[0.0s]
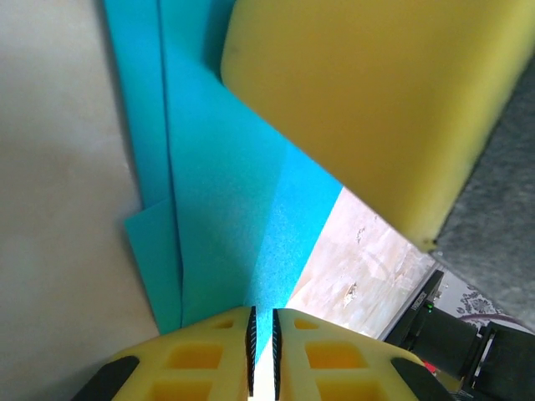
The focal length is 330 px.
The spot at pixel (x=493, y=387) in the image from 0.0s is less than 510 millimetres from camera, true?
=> Yes.
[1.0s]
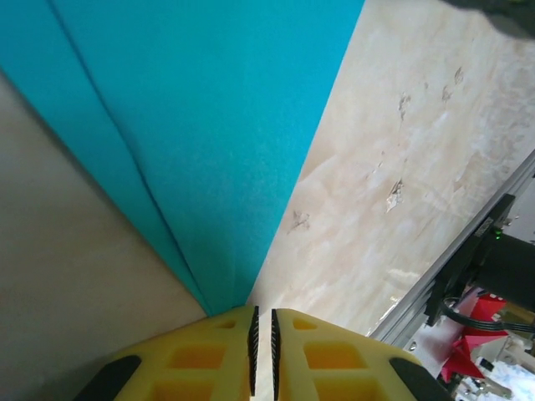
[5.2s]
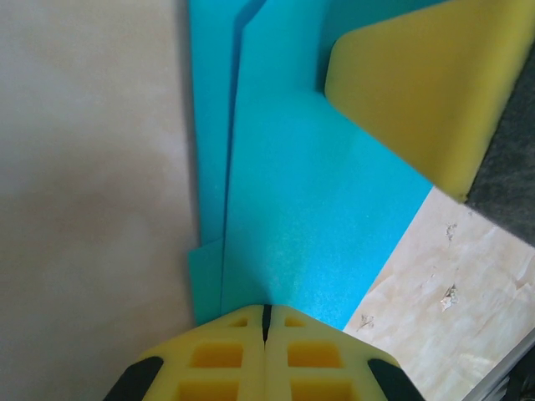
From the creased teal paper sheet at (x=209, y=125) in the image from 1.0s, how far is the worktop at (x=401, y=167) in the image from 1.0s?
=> Taking depth into account, the creased teal paper sheet at (x=209, y=125) in the image from 1.0s and the worktop at (x=401, y=167) in the image from 1.0s are 97 millimetres apart.
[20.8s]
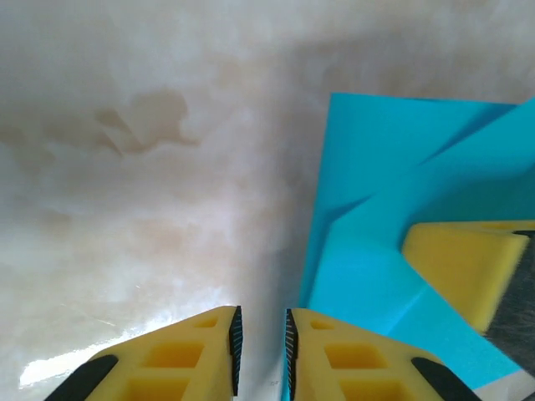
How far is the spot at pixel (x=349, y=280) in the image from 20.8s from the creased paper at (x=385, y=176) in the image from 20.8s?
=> The spot at pixel (x=349, y=280) in the image from 20.8s and the creased paper at (x=385, y=176) in the image from 20.8s sit about 49 millimetres from each other.
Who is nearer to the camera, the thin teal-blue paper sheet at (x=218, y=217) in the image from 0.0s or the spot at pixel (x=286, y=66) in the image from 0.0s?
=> When the thin teal-blue paper sheet at (x=218, y=217) in the image from 0.0s and the spot at pixel (x=286, y=66) in the image from 0.0s are compared by distance to the camera, the closer is the spot at pixel (x=286, y=66) in the image from 0.0s.
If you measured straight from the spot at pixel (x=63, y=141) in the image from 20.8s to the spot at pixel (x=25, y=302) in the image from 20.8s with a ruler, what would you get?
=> The segment joining the spot at pixel (x=63, y=141) in the image from 20.8s and the spot at pixel (x=25, y=302) in the image from 20.8s has a length of 68 millimetres.
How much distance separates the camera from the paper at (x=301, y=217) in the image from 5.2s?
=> The photo places the paper at (x=301, y=217) in the image from 5.2s at a depth of 90 millimetres.
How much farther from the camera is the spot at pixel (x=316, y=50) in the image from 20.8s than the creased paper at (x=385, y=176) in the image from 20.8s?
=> The camera's distance to the spot at pixel (x=316, y=50) in the image from 20.8s is greater than its distance to the creased paper at (x=385, y=176) in the image from 20.8s by 44 millimetres.
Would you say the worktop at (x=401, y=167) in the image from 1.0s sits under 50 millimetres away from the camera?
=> No.
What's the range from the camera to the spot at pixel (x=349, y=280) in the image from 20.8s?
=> The scene depth at the spot at pixel (x=349, y=280) in the image from 20.8s is 146 millimetres.
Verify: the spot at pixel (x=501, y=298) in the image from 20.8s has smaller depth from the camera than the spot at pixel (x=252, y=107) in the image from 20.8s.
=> Yes.
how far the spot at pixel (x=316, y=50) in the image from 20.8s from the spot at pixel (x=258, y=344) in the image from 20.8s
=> The vector from the spot at pixel (x=316, y=50) in the image from 20.8s to the spot at pixel (x=258, y=344) in the image from 20.8s has a length of 167 millimetres.
